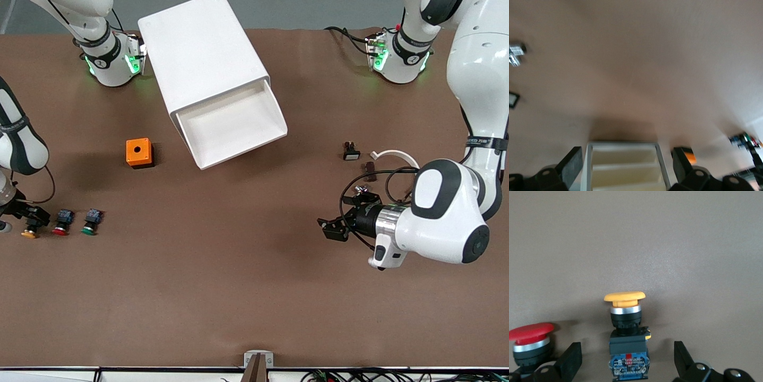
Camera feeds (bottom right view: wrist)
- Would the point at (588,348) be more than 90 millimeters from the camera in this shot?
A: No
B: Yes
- B
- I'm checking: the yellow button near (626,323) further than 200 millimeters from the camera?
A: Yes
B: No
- B
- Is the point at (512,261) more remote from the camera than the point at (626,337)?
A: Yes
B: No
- A
